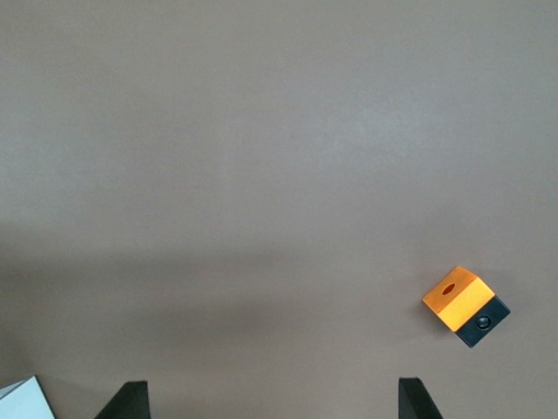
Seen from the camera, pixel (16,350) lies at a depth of 0.641 meters.
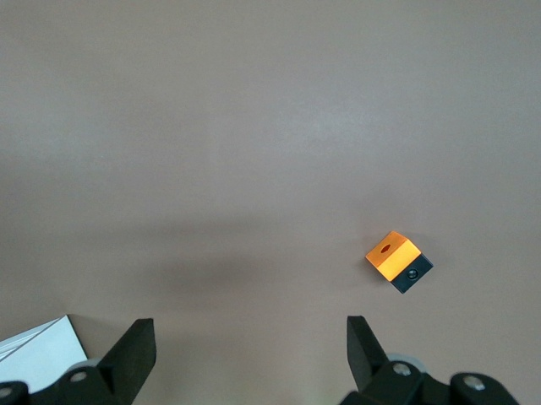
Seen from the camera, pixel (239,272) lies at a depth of 0.618 meters.
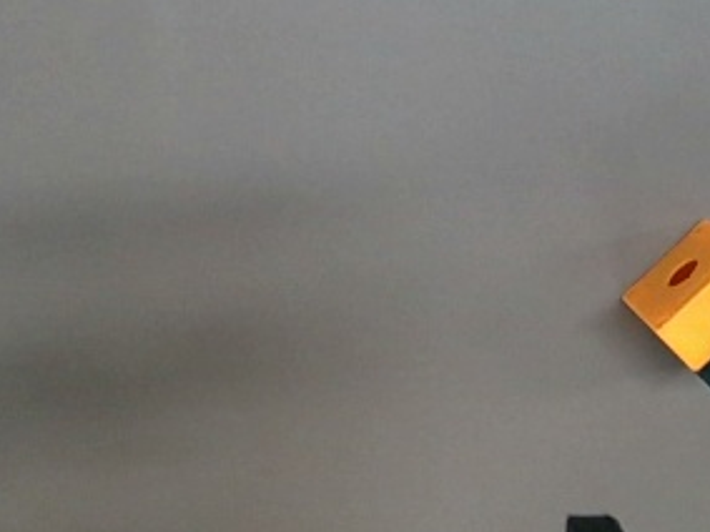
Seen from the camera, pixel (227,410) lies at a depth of 0.629 meters.
